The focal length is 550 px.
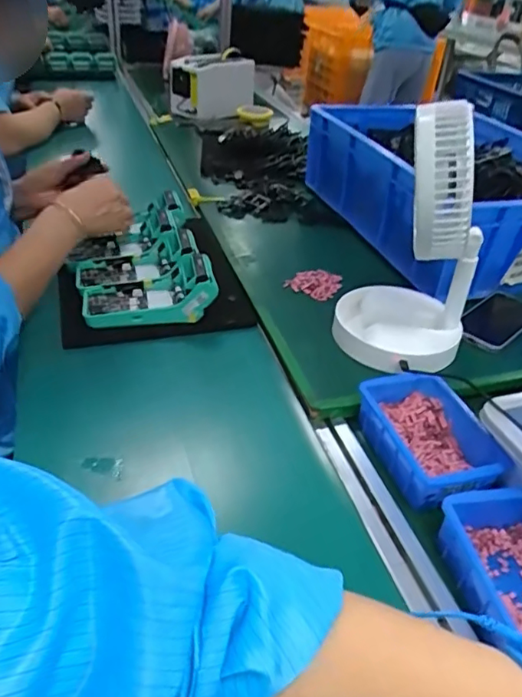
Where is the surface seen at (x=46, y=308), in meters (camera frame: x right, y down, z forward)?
(-0.269, -0.049, 0.692)

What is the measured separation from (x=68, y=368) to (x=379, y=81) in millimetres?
1725

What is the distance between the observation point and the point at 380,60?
1997 millimetres

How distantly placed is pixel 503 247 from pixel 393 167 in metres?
0.185

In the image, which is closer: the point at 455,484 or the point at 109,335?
the point at 455,484

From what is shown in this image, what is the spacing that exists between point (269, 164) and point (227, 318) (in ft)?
1.626

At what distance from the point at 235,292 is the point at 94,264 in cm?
20.5

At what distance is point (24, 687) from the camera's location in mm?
186

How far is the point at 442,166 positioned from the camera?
514 mm

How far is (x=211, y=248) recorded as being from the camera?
861mm

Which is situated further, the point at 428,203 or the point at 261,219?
the point at 261,219

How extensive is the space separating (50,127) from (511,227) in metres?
0.992

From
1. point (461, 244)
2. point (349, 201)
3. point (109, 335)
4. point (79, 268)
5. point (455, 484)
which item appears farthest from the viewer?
point (349, 201)

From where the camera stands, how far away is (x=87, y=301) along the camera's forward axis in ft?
2.319

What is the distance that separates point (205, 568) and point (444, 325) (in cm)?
51.1

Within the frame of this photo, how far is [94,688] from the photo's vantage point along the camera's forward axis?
0.211 metres

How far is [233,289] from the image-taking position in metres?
0.793

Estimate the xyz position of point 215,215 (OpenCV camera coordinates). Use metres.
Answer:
(-0.080, -0.231, 0.964)

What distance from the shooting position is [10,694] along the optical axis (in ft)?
0.599

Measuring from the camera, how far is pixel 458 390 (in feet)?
2.089

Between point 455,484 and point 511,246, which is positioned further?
point 511,246

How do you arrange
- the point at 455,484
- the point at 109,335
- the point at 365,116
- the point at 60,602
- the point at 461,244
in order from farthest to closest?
the point at 365,116, the point at 109,335, the point at 461,244, the point at 455,484, the point at 60,602

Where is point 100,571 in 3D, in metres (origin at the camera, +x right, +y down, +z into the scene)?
(-0.064, 0.089, 0.218)
